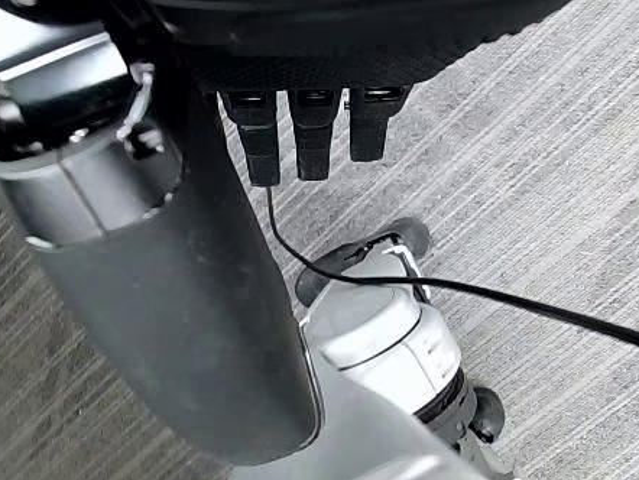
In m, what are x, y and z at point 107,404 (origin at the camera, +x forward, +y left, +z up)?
(0.622, 0.316, -0.245)

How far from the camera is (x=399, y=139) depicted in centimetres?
58.4

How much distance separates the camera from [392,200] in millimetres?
587

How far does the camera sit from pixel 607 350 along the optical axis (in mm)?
583

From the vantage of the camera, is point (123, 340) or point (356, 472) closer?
point (123, 340)

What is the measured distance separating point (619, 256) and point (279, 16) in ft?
2.109

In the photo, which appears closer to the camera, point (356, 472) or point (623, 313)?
point (356, 472)

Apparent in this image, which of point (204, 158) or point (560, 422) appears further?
point (560, 422)

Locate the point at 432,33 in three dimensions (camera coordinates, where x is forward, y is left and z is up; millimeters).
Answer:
(66, -16, 30)

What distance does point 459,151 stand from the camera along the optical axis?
0.580 meters

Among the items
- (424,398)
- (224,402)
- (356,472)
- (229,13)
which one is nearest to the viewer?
(229,13)

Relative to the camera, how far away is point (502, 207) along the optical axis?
0.580m

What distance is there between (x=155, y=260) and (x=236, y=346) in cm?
2.4

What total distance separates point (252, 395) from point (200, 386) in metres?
0.012

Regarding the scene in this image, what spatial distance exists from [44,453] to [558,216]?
811 millimetres

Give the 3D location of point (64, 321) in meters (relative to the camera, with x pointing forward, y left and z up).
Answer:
(0.623, 0.385, -0.123)

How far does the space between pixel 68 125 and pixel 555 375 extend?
2.159ft

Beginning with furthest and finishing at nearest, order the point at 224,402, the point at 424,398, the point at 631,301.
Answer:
1. the point at 631,301
2. the point at 424,398
3. the point at 224,402

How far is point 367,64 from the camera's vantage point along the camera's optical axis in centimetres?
7.6

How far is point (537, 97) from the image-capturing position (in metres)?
0.573

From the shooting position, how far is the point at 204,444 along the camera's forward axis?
91mm

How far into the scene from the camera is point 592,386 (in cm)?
58.8

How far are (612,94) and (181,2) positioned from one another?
25.68 inches
